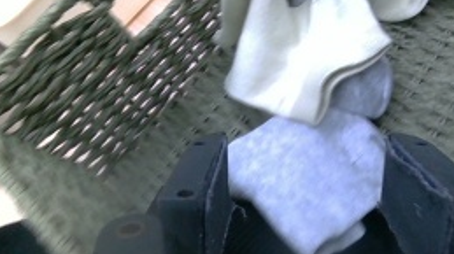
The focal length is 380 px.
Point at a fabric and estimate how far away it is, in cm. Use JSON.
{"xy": [312, 42], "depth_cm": 22.0}
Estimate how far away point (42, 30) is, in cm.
18.2
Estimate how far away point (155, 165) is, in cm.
26.3
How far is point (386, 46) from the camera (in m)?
0.205
